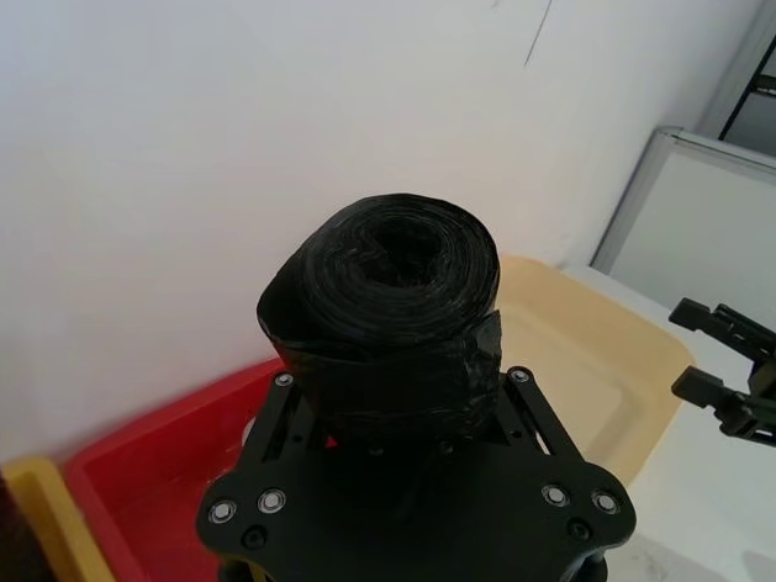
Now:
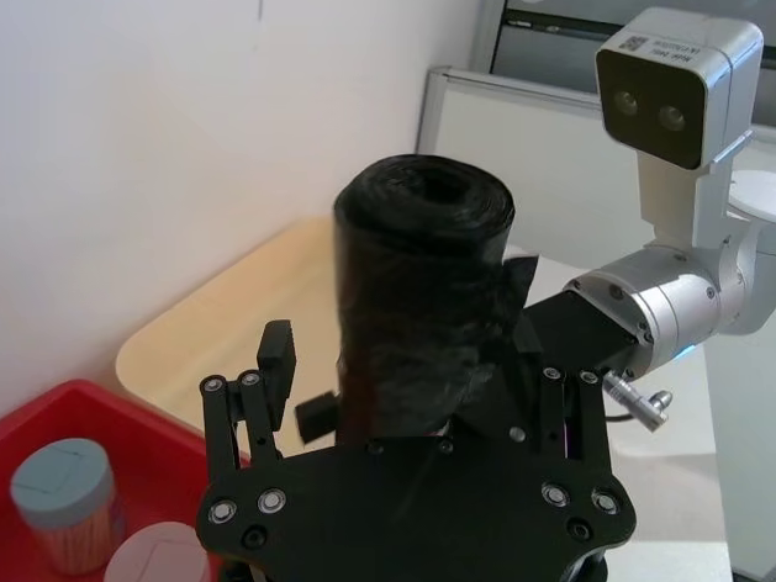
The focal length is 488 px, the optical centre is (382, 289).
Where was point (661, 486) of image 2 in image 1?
out of view
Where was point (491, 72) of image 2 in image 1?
[722, 138]
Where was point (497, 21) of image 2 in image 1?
[744, 85]
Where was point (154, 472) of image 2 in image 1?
hidden
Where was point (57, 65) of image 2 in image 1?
[364, 91]
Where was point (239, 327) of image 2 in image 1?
hidden
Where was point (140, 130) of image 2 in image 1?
[402, 152]
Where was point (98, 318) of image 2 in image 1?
hidden
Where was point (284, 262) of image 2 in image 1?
hidden
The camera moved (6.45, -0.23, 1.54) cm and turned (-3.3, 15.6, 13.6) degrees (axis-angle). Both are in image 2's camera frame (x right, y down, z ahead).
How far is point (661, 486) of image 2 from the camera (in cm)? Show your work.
Same point in image 1: out of view, so can't triangulate
Estimated depth ≈ 45.9 cm
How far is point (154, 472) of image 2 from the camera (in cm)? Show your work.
Same point in image 1: hidden, so can't triangulate
Estimated depth ≈ 36.9 cm
